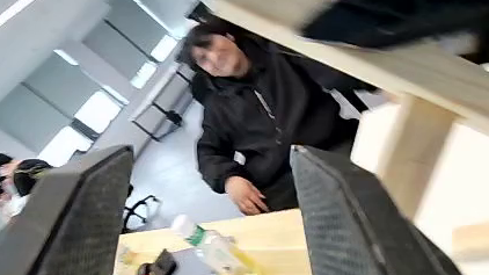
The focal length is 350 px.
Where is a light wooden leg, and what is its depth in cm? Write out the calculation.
Location: (422, 127)
Endpoints: (386, 146), (433, 166)
Size in the image = √((433 - 386)² + (166 - 146)²) = 51 px
Physical size ≈ 2.3 cm
Distance = focal length · physical size / size in the image = 350 · 2.3 / 51 = 15.8 cm
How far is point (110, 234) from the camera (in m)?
0.082
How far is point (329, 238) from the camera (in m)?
0.075
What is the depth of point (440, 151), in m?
0.163
